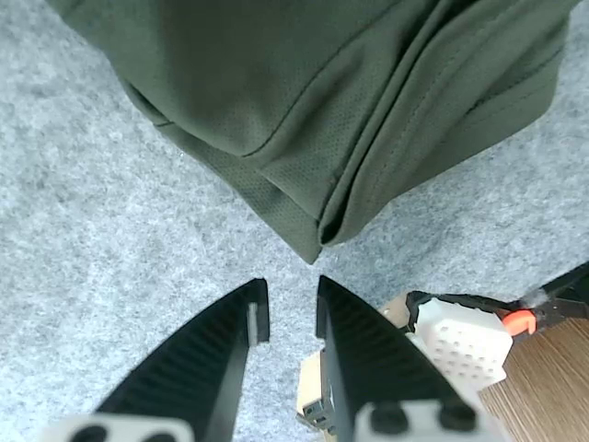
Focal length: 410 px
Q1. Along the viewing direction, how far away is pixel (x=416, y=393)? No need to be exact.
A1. 0.08 metres

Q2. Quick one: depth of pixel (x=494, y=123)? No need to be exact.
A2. 0.15 metres

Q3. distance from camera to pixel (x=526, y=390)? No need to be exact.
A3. 0.35 metres

